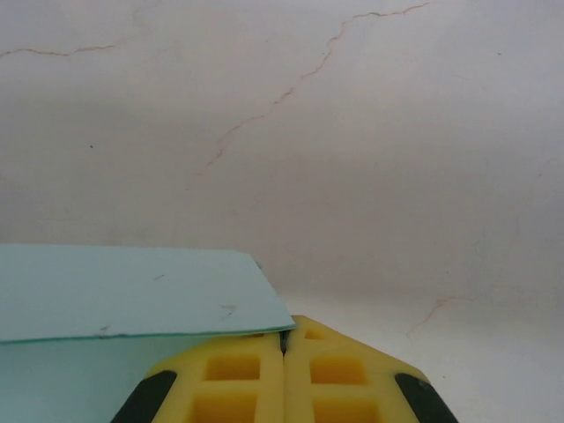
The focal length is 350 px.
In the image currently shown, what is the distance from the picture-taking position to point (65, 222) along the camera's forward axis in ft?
0.665

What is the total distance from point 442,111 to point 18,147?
0.279m

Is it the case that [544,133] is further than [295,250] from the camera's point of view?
Yes

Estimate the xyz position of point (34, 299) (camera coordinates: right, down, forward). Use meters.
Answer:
(-0.056, 0.020, 0.078)

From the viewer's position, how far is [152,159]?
0.710 feet

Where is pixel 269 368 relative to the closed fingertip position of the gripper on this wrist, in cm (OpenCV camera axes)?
(-0.3, -0.4, -2.9)

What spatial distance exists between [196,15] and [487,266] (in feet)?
0.854

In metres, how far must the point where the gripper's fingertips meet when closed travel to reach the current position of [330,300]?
0.114

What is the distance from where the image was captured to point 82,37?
0.235m

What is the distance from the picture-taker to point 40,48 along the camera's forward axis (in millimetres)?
230

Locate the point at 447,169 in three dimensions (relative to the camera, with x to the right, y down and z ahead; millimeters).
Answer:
(112, -28, 231)

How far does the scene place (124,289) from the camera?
0.287 ft

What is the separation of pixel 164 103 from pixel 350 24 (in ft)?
0.484

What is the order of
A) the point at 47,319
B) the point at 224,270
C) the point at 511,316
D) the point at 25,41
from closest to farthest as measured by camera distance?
the point at 47,319 → the point at 224,270 → the point at 511,316 → the point at 25,41

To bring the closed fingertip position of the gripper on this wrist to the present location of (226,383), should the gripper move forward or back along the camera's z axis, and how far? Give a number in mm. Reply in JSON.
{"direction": "back", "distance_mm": 34}

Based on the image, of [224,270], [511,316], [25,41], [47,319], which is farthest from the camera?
[25,41]

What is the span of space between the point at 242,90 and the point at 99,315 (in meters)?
0.189

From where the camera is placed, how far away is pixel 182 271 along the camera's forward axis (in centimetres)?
9.9

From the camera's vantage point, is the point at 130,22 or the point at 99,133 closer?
the point at 99,133

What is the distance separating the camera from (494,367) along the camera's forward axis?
0.201 meters

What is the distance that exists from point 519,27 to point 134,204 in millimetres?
312

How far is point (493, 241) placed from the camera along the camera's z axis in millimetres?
220

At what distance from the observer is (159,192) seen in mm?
212

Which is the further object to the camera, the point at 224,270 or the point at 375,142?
the point at 375,142

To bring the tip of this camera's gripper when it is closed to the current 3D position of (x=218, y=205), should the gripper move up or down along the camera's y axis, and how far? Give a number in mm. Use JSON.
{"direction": "up", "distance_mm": 37}

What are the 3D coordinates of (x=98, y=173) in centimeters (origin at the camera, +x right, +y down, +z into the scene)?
(-11.2, -2.4, 21.2)

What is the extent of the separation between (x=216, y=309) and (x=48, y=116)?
0.208 meters
